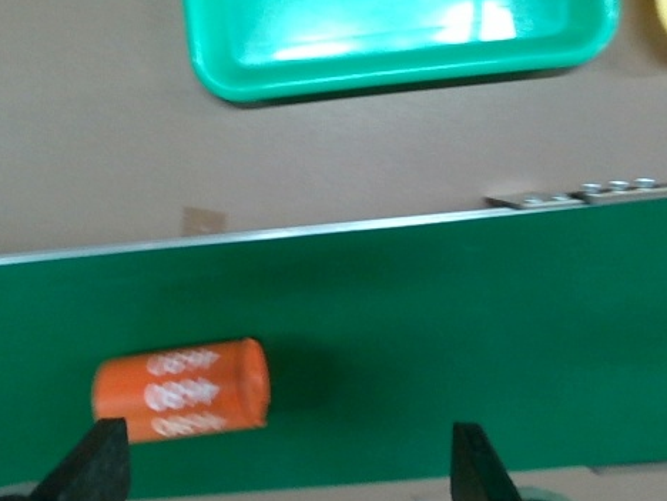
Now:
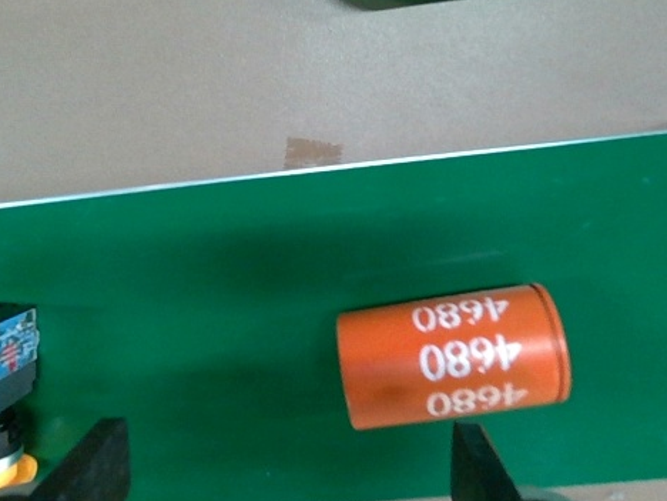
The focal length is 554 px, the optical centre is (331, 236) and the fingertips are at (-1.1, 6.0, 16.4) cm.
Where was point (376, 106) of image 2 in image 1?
[253, 184]
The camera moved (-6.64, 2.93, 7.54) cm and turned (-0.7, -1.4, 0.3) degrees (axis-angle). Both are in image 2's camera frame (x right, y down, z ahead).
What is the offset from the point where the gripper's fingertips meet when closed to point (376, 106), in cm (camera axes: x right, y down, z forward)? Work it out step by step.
Same point in image 1: (253, 184)
Lens distortion: small
Corrected for the turn = (253, 184) rotated by (0.7, 1.4, -0.3) degrees = (266, 178)
Disparity in x = 266 - 376 = -110 px
Pixels from centre = 266 - 331 = -65 px
Depth = (focal length * move right - pixels from centre * move ahead) / disparity = (554 * (-6.64) - (-65) * 7.54) / (-110) = (-3678.56 - (-490.1)) / (-110) = -3188.46 / (-110) = 29.0 cm
Right of the camera = (x - centre x) * depth / focal length = (376 - 331) * 29.0 / 554 = 2.4 cm
Down from the camera = (y - centre y) * depth / focal length = (106 - 236) * 29.0 / 554 = -6.8 cm
From the fingertips = (right, down, depth) - fingertips = (2.4, -6.8, 29.0) - (-1.1, 6.0, 16.4) = (3.5, -12.8, 12.6) cm
Between the fingers? no
